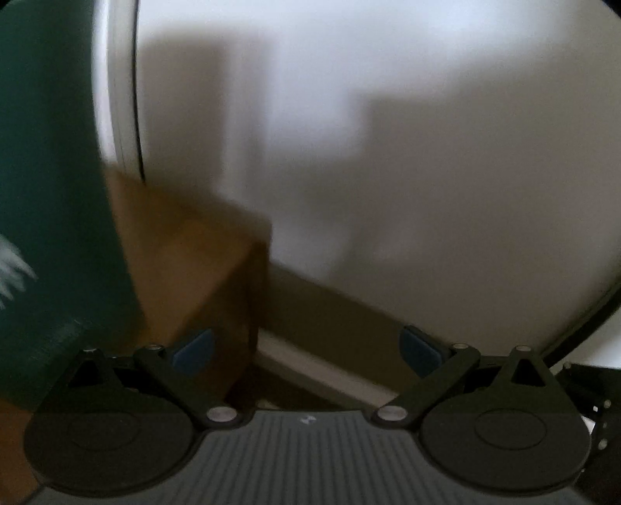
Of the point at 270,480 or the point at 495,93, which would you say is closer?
the point at 270,480

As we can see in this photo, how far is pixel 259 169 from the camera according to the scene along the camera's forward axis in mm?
400

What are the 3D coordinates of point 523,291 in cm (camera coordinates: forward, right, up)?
(33.6, 30.5, -4.6)

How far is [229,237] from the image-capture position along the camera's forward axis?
14.27 inches

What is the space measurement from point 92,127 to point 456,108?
32.6cm

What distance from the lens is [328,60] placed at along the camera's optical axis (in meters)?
0.269

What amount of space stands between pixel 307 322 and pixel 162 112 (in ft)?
1.589

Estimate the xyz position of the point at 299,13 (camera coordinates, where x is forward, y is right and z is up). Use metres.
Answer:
(0.240, -0.013, 0.278)

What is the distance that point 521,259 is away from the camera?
0.311 metres

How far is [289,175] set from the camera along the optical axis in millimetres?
388

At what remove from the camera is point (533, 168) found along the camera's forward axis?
9.51 inches

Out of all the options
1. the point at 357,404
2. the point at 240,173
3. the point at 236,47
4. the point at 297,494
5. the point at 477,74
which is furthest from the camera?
the point at 357,404

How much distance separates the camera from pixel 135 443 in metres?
0.046

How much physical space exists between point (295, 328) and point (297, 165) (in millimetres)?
365

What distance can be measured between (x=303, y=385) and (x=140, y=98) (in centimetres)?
71.1

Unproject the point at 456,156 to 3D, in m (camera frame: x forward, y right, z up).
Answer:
(0.279, 0.160, 0.114)

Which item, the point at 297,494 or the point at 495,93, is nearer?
the point at 297,494

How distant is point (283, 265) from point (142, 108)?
39.5 cm

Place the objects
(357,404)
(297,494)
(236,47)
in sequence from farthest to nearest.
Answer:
1. (357,404)
2. (236,47)
3. (297,494)

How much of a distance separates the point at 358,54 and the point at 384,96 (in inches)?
2.23

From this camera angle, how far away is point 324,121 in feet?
1.047

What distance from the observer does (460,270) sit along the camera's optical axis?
36.6cm

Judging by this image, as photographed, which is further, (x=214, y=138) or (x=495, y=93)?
(x=214, y=138)
